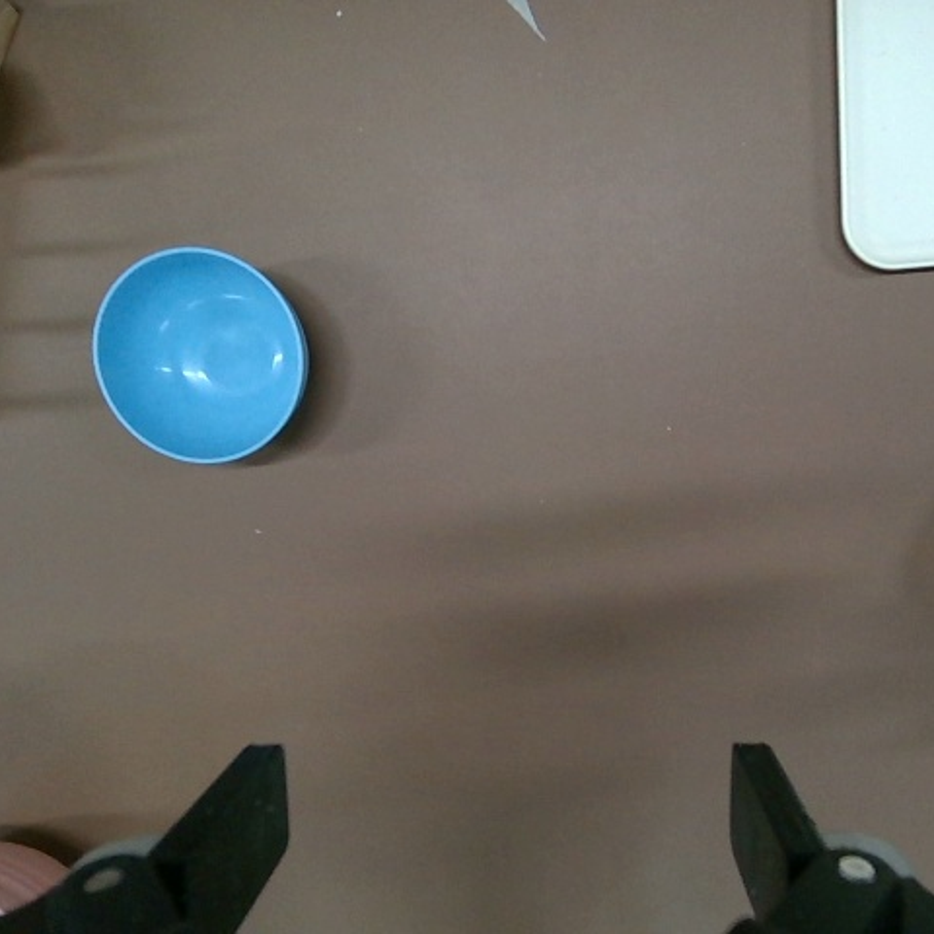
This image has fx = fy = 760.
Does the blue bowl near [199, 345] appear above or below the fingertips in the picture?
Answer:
above
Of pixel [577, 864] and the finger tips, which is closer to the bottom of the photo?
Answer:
pixel [577, 864]
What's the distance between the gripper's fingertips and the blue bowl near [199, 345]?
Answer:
444 mm
